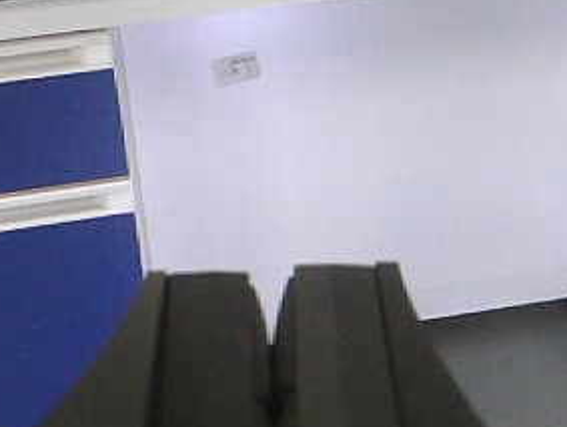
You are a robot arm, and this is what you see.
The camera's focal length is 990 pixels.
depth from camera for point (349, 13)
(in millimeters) 1245
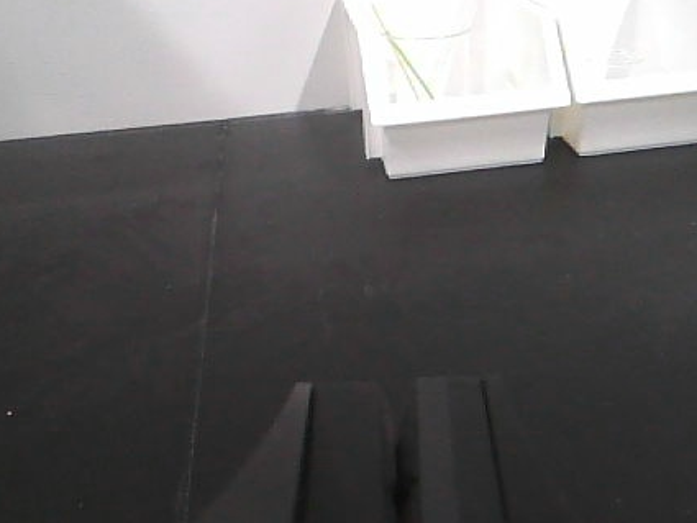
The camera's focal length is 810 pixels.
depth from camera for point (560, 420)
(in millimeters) 382
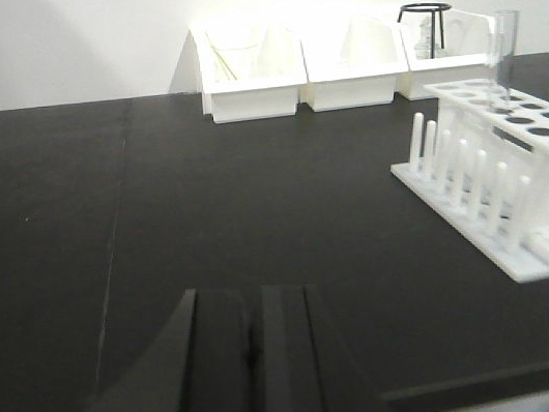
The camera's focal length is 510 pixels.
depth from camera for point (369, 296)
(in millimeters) 404
